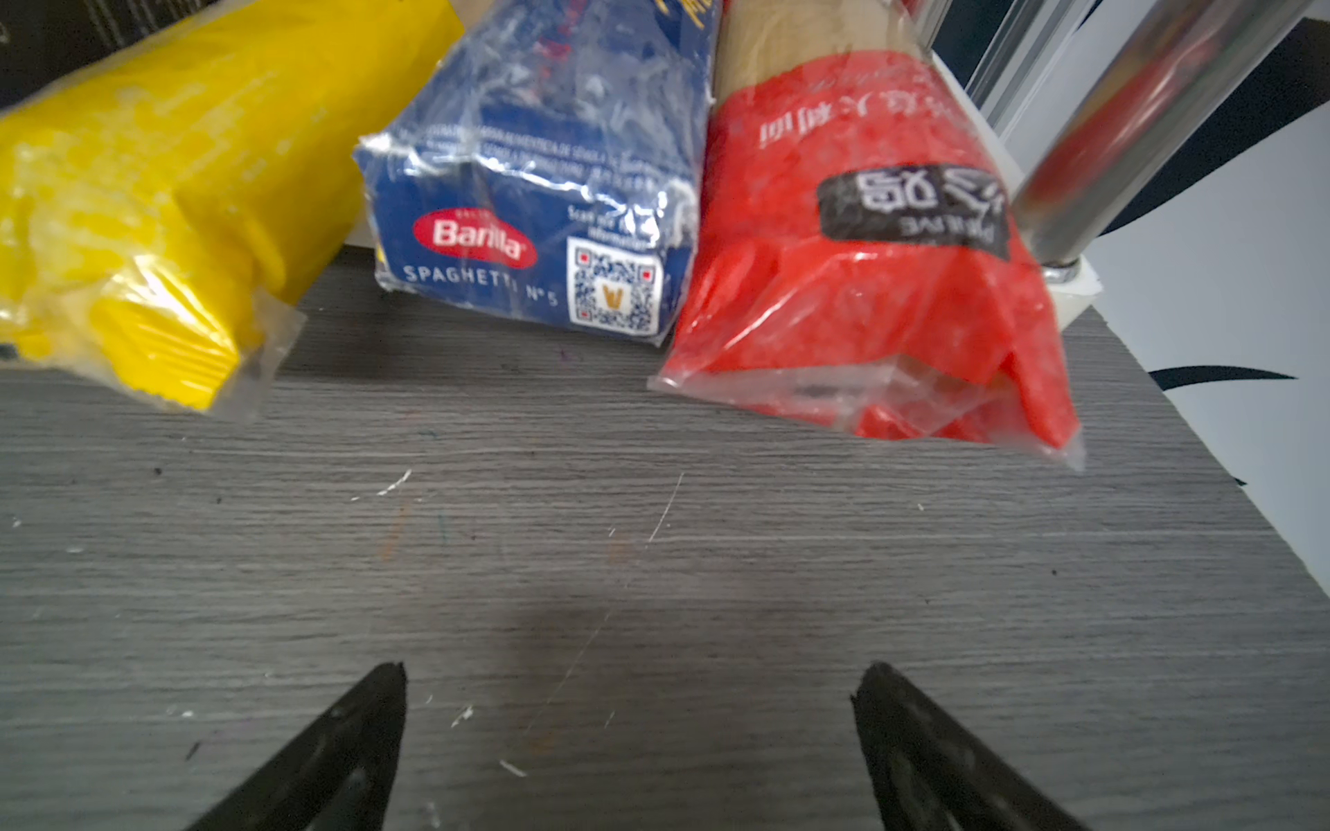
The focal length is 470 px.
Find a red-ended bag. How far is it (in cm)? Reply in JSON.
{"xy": [870, 321], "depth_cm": 8.2}
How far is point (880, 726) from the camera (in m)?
0.087
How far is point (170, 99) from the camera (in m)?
0.093
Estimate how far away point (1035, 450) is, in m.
0.085
